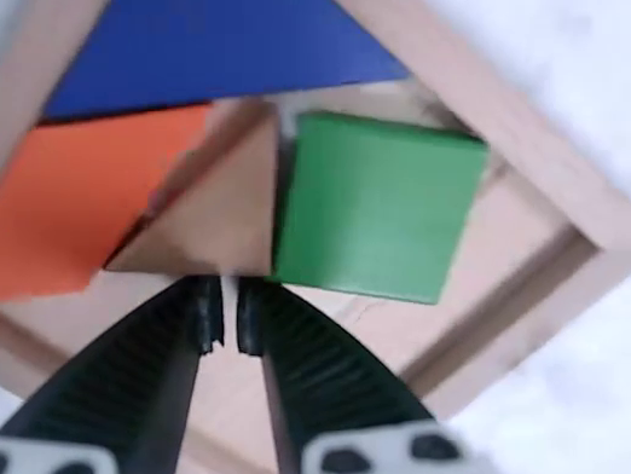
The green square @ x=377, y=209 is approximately 4.0 centimeters in width.
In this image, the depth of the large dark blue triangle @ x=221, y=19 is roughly 9.7 centimeters.
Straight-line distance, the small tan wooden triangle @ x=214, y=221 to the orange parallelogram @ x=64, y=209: 3.1 centimeters.
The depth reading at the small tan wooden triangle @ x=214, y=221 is 11.6 centimeters.
